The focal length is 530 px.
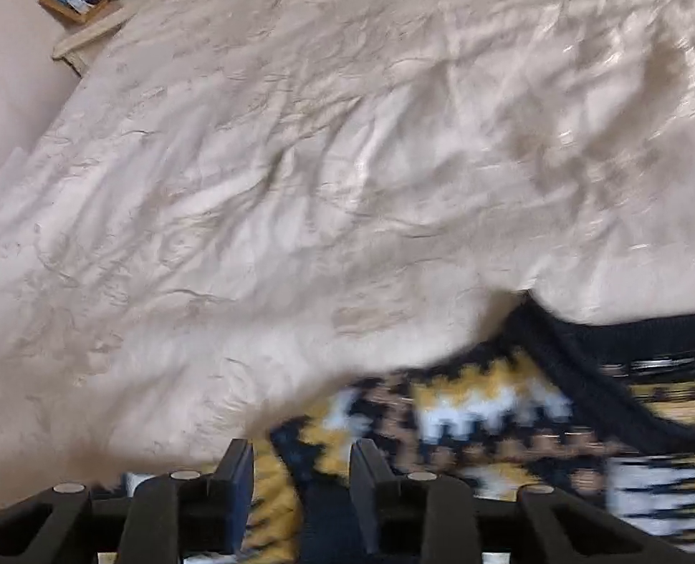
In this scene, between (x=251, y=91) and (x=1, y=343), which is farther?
(x=251, y=91)

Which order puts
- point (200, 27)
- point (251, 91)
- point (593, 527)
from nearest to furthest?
1. point (593, 527)
2. point (251, 91)
3. point (200, 27)

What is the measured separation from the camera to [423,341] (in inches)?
10.59

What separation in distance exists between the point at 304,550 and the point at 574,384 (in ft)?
0.474

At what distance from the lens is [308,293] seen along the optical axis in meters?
0.316

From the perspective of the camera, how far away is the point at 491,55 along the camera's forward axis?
0.400 m

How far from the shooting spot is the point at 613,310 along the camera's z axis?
0.245m

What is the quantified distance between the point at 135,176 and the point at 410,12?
0.317m

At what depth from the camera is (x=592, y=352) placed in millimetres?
232

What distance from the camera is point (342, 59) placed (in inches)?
18.57

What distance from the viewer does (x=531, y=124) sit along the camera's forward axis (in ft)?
1.116

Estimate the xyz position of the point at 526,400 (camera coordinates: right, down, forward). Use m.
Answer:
(0.082, 0.052, 0.229)

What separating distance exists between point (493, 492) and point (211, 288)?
0.227 meters

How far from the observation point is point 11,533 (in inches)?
2.67

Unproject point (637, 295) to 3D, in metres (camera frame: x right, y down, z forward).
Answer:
(0.148, 0.004, 0.244)

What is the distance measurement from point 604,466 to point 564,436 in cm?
2.3

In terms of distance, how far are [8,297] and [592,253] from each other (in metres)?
0.494

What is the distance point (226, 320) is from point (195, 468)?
0.096m

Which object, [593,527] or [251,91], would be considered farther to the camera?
[251,91]

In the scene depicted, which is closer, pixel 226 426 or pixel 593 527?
pixel 593 527

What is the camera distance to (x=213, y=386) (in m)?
0.299

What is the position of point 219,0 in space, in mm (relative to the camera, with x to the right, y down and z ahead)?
(-182, -431, 711)

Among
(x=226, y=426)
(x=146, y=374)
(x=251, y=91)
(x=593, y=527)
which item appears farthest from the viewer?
(x=251, y=91)
